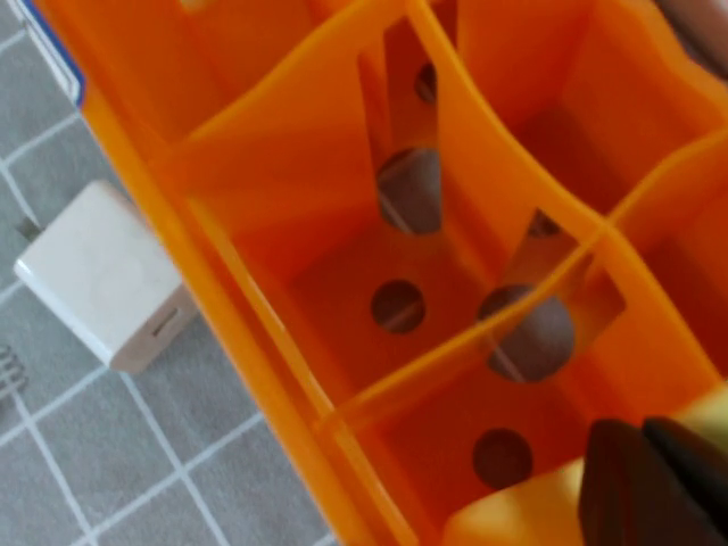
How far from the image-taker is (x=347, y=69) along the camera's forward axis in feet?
0.55

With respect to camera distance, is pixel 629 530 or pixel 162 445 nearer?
pixel 629 530

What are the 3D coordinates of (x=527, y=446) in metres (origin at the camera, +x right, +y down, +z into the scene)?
(0.057, 0.054, 0.237)

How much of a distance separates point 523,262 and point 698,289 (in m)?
0.06

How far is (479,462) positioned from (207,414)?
0.10 metres

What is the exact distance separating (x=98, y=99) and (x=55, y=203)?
157 millimetres

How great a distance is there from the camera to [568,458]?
0.23 meters

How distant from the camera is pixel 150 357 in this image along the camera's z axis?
0.26 metres

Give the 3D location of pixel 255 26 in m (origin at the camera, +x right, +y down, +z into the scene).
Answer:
(-0.037, -0.091, 0.241)

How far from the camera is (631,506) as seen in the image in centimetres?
8.9

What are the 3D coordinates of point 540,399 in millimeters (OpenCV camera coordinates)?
(62, 38, 240)

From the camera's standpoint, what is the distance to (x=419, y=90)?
0.26 meters

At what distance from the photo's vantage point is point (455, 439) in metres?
0.24

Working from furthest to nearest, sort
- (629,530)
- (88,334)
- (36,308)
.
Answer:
(36,308) > (88,334) > (629,530)

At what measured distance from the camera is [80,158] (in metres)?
0.28

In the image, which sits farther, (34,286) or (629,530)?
(34,286)

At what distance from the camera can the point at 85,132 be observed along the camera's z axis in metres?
0.28

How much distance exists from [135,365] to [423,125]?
0.14 metres

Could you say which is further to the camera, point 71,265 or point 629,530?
point 71,265

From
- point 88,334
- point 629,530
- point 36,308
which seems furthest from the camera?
point 36,308

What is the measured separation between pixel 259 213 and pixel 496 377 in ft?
0.34

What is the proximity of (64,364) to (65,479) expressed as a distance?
4.2 cm

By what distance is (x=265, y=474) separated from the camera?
24.5 centimetres
